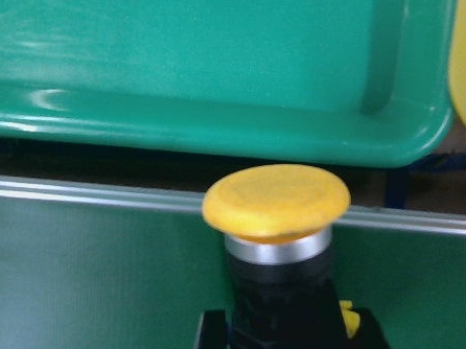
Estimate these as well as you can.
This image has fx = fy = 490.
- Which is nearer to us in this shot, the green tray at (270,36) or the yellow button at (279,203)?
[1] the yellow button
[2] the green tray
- [1] the yellow button
